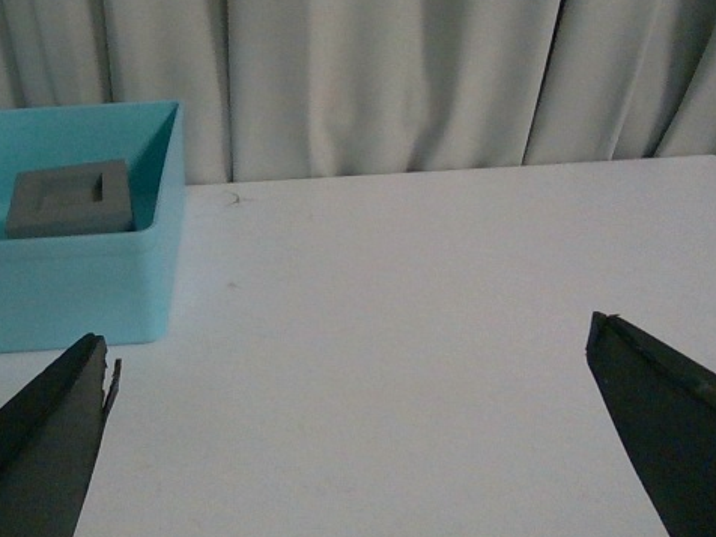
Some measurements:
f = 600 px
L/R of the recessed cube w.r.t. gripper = Left.
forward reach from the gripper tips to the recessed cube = 13.1 inches.
